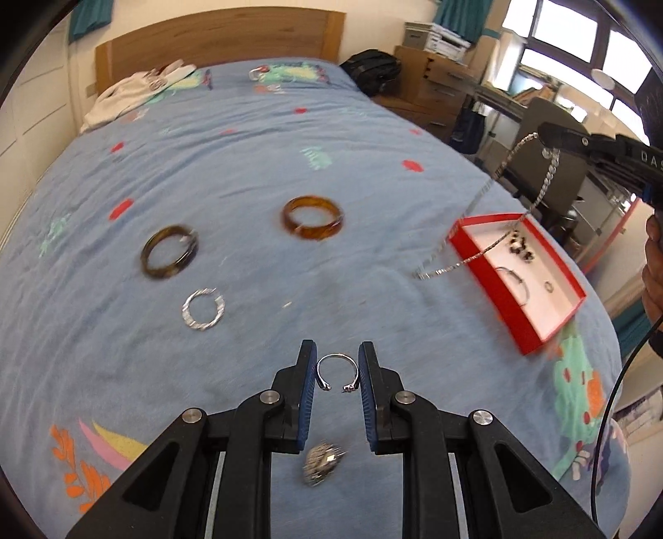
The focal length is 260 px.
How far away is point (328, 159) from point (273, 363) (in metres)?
0.374

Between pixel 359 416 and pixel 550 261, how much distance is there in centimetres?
42.4

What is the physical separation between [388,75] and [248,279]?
1657 millimetres

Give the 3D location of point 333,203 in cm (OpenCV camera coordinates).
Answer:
(-0.4, -10.5, 32.9)

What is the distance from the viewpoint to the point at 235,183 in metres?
0.343

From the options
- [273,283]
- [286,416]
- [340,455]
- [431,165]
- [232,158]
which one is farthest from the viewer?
[431,165]

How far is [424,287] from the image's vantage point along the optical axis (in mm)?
274

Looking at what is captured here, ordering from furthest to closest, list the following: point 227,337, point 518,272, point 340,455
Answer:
point 518,272, point 227,337, point 340,455

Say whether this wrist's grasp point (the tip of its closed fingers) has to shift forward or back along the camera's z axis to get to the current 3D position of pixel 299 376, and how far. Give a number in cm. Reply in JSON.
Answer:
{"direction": "back", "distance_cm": 4.0}

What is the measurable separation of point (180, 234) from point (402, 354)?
283 mm

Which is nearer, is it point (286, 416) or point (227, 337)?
point (286, 416)

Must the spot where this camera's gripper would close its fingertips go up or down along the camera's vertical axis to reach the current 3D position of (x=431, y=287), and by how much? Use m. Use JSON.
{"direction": "up", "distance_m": 0.029}

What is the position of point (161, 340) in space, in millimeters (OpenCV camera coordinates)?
(-163, 54, 194)

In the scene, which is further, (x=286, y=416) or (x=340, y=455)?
(x=340, y=455)

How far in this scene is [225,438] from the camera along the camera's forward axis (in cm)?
6.3

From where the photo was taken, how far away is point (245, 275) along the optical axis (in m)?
0.249

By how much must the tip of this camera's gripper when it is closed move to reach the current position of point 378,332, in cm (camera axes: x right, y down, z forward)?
(3.9, 1.2, 10.3)

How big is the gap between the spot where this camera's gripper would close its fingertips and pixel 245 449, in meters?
0.080

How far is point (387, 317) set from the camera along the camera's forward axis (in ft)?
0.804

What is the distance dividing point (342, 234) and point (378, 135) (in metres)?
0.425

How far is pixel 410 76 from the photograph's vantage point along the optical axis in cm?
126.0

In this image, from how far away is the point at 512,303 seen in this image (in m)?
0.254

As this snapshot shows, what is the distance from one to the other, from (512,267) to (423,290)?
7.76 inches

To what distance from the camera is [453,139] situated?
4.700 feet

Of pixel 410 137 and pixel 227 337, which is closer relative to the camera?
pixel 227 337

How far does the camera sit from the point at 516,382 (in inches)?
8.67

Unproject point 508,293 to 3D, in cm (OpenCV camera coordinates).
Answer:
(20.7, 1.3, 25.8)
